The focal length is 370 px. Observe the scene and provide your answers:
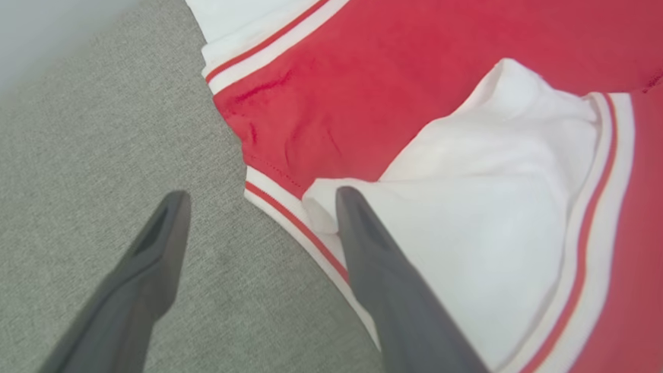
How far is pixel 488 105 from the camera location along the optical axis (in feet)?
0.64

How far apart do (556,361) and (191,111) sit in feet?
0.71

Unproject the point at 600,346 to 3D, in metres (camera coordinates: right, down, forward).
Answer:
(0.108, 0.065, 0.162)

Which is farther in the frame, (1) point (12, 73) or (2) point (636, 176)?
(1) point (12, 73)

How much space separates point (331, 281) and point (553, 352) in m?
0.09

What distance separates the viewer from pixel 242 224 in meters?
0.19

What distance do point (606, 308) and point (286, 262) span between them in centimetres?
13.6

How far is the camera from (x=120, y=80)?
0.795ft

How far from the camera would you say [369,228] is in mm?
90

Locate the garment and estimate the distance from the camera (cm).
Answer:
[481, 26], 21.7 cm

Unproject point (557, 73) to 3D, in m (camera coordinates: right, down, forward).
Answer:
(0.116, -0.059, 0.203)

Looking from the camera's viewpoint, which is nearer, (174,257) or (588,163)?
(174,257)

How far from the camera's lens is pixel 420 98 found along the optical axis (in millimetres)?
204

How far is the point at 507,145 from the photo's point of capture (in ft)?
0.61

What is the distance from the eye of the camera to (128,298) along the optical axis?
68mm

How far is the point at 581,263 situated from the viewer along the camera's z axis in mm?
170

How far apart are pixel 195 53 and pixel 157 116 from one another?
52mm

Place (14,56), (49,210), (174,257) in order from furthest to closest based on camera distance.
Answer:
1. (14,56)
2. (49,210)
3. (174,257)
